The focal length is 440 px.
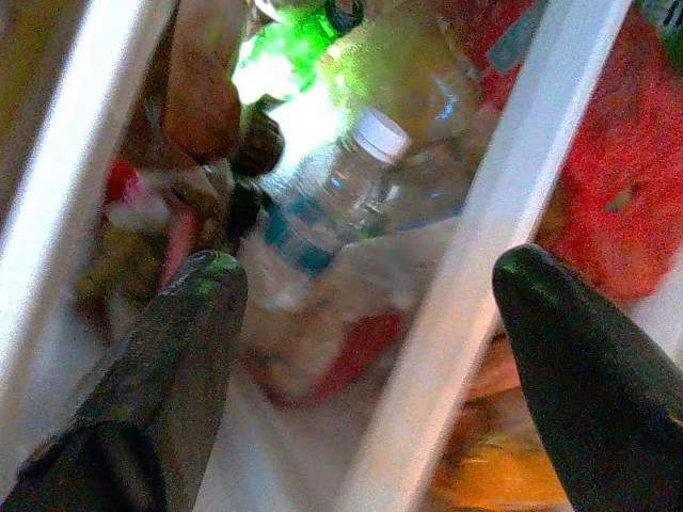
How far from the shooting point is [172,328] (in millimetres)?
69

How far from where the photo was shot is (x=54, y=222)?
97 millimetres

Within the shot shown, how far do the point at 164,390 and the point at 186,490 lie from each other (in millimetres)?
21

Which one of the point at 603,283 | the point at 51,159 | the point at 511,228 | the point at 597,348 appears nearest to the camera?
the point at 597,348

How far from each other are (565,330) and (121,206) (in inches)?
16.17

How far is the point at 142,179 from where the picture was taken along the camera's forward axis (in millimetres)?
390

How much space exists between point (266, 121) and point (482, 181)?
258 mm

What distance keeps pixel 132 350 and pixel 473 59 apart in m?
0.315

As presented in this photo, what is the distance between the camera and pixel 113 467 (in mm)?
58

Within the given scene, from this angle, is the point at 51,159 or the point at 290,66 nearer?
the point at 51,159

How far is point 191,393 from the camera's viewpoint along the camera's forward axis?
68 millimetres

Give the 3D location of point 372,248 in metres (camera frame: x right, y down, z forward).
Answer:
(0.021, -0.005, 0.338)

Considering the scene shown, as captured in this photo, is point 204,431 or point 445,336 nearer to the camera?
point 204,431

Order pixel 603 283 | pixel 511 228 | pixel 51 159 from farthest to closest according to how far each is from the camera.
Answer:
pixel 603 283 → pixel 511 228 → pixel 51 159

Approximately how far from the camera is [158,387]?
6.0cm

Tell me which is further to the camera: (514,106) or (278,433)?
(278,433)

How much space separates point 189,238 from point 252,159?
9.5 cm

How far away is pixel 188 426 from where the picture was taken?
0.068 m

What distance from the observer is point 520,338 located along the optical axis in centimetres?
9.1

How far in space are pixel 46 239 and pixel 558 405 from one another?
0.364ft

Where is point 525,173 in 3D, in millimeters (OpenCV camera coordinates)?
(81, -37, 195)

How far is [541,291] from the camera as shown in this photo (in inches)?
3.25

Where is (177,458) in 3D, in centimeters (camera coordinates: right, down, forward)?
(-2.5, 3.0, 6.5)
